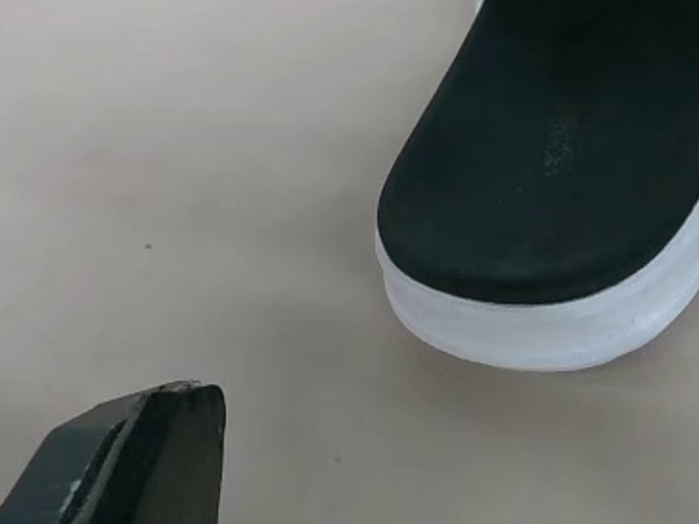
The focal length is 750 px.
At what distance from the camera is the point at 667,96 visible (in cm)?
15.3

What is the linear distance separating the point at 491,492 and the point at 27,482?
8.9 cm

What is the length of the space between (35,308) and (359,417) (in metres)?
0.123

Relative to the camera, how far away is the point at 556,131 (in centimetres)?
15.7

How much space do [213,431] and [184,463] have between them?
0.047 ft

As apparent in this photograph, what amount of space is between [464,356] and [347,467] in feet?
0.105

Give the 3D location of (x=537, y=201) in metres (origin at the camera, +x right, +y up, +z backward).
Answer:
(0.037, 0.012, -0.148)

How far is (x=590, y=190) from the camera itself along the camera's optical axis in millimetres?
145

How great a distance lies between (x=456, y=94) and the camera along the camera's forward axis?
0.570 ft

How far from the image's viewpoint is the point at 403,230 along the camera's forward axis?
0.156 metres

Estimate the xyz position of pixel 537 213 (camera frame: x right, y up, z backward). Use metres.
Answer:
(0.036, 0.009, -0.146)

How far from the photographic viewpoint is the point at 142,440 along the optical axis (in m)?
0.073

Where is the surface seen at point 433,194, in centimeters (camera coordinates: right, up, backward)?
(1.8, 1.4, -15.9)

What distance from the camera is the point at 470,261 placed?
14.5 cm

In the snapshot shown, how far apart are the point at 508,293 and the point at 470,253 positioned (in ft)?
0.038

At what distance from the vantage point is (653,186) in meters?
0.140

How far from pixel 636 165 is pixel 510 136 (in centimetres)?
2.8

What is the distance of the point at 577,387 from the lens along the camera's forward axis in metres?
0.140
